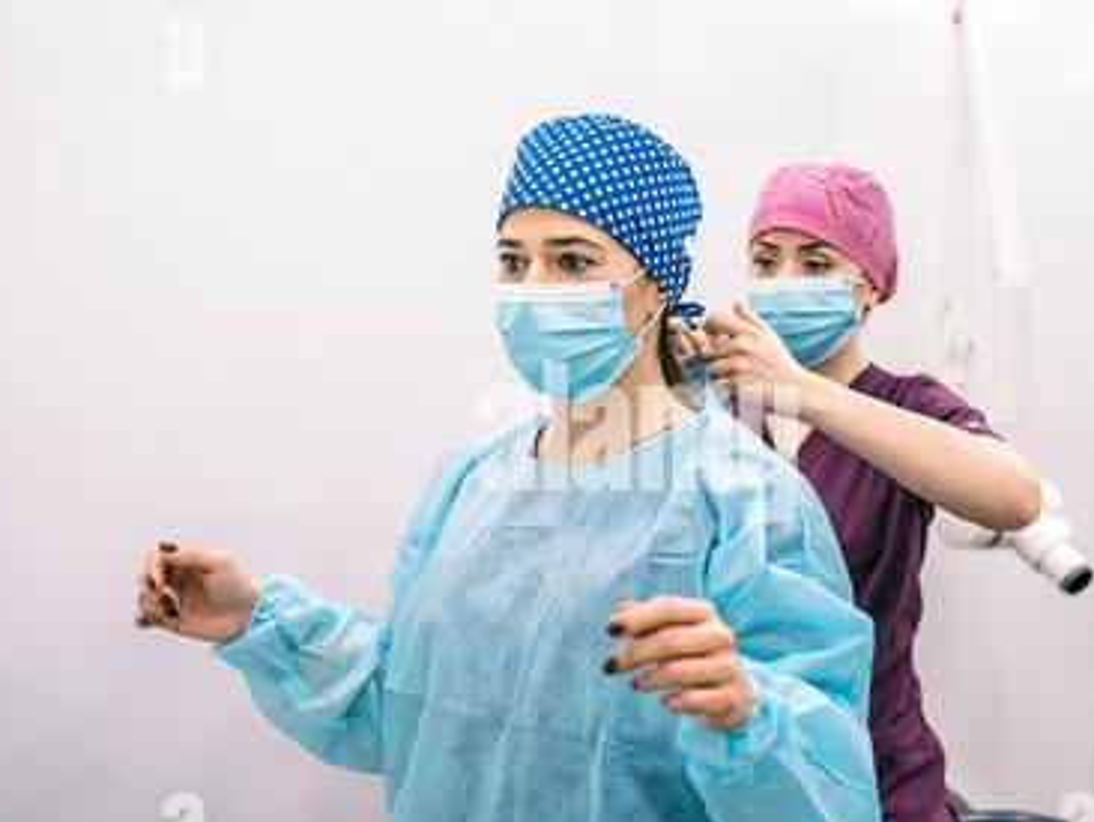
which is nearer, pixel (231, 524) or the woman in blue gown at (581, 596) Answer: The woman in blue gown at (581, 596)
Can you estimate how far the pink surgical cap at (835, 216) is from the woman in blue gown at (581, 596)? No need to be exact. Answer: ~2 feet
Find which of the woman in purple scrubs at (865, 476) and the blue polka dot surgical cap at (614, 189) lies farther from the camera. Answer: The woman in purple scrubs
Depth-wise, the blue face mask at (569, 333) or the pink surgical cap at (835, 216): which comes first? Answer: The blue face mask
